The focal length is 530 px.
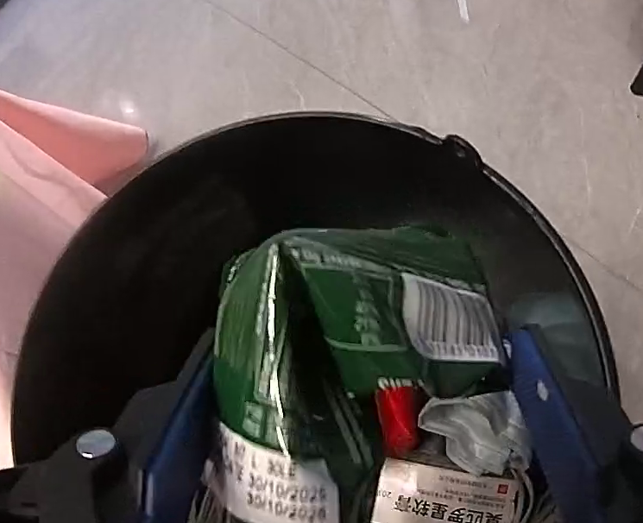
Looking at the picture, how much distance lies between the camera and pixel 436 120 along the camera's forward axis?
27.68 inches

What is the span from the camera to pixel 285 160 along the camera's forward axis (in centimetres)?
21.7

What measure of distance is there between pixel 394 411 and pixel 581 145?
2.046 feet

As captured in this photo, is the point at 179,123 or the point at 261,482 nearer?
the point at 261,482

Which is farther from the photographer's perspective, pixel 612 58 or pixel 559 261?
pixel 612 58

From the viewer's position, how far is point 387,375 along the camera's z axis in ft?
0.340

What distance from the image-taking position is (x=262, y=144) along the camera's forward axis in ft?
0.695

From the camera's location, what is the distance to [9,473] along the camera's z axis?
77 millimetres

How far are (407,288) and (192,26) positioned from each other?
1.037 m

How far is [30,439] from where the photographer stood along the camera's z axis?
189 mm

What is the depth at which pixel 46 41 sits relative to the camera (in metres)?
1.217

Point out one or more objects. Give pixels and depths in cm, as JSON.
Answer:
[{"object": "green bag", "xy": [299, 401], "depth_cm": 9.9}]

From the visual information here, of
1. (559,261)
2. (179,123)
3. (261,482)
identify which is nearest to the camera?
(261,482)

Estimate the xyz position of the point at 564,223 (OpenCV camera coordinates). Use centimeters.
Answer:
(28.8, -4.2, 58.6)

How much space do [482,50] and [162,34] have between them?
666 mm

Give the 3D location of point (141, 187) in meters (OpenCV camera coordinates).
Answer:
(-0.079, -0.031, 0.221)

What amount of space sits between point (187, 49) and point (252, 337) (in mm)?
987

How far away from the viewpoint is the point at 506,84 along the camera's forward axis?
68.9 cm
